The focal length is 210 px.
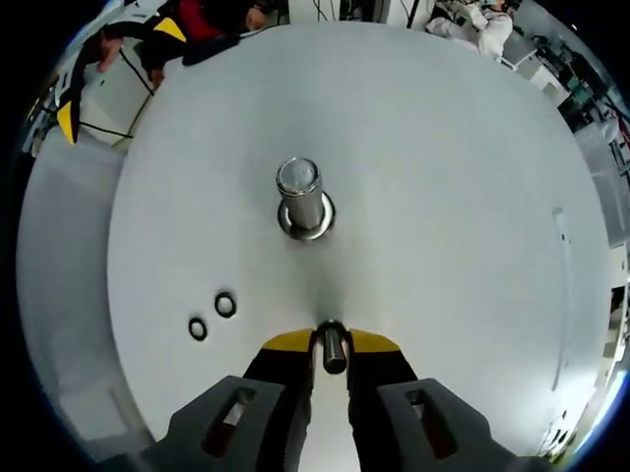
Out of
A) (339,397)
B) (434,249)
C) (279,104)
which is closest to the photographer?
(339,397)

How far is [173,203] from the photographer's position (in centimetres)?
15.1

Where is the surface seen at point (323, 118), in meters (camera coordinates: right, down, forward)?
(0.001, -0.110, 0.166)

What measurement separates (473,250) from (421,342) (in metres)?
0.086

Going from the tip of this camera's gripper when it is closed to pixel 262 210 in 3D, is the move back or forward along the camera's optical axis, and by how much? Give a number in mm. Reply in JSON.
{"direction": "forward", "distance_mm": 22}

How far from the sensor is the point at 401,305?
132mm

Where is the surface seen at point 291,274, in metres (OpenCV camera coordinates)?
(-0.020, 0.023, 0.138)

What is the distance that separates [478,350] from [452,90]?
30.4 centimetres

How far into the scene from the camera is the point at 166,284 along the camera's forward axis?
0.136m

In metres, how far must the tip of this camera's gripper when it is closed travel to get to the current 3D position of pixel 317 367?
0.026

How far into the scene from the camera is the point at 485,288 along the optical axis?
133 millimetres

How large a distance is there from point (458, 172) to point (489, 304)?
12.1cm

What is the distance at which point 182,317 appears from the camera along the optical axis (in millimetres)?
130

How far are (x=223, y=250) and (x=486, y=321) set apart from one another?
0.220 m

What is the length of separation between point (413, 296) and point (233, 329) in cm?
12.9

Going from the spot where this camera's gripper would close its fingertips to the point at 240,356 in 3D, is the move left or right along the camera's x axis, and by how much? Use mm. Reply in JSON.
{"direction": "left", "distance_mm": 62}

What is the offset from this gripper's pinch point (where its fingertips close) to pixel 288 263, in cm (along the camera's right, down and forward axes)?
(-2.7, -4.7, 1.4)

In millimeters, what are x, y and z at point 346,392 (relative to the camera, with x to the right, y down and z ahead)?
(17, 108, 119)

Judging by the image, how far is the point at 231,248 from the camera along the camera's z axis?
14.2 centimetres

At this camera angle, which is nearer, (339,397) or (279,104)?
(339,397)

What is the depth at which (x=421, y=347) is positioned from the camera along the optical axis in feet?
0.410

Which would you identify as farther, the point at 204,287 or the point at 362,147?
the point at 362,147

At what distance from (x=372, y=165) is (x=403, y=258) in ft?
0.247

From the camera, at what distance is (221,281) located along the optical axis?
13.6 cm

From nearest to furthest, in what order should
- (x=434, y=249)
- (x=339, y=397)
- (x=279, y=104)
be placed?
(x=339, y=397) < (x=434, y=249) < (x=279, y=104)

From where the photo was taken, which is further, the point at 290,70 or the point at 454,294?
the point at 290,70

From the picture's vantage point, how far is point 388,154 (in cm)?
15.8
